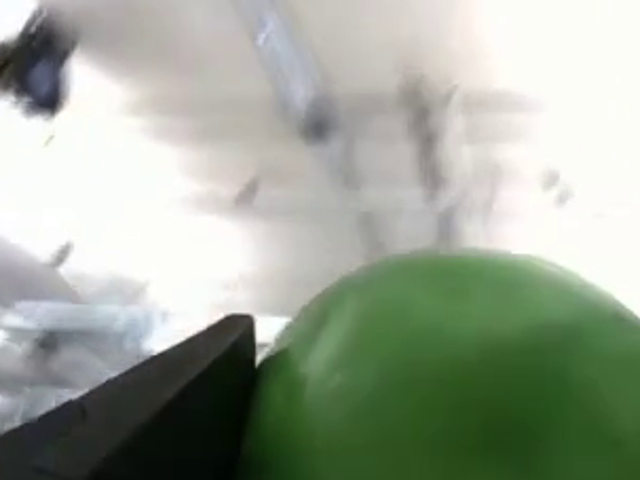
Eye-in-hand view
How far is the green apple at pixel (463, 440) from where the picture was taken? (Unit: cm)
8.3 centimeters.
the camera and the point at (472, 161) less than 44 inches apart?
No.
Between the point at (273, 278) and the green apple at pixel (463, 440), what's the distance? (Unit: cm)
319.7 centimeters.
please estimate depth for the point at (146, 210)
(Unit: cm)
289.9 centimeters.
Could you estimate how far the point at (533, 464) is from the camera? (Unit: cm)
8.1 centimeters.
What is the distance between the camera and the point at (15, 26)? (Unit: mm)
2135 millimeters.
